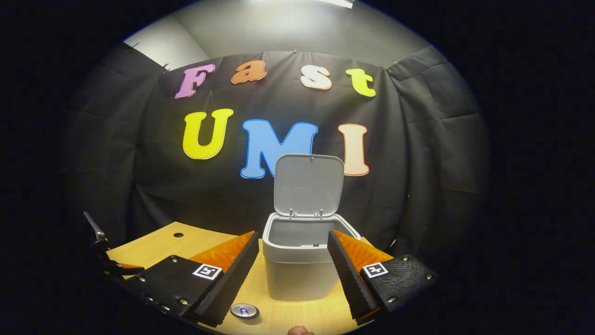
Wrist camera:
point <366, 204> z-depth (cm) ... 71.0
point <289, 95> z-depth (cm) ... 65.7
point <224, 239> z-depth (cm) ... 56.6
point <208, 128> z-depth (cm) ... 63.5
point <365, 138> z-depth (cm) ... 69.1
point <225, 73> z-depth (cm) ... 62.8
